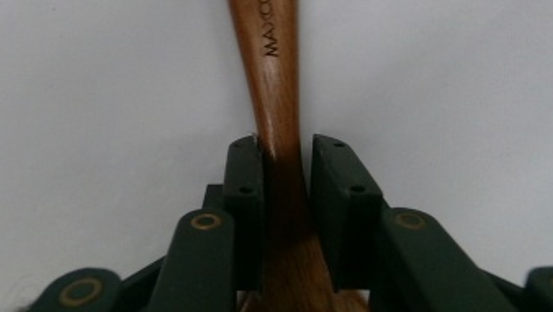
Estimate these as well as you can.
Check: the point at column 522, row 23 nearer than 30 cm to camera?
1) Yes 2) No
1
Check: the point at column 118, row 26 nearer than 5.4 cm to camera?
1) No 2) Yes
1
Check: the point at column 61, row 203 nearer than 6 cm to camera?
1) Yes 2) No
2
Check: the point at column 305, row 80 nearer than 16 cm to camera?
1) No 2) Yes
2
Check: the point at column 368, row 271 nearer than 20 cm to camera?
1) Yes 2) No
1
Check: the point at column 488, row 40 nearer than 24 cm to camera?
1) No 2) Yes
2
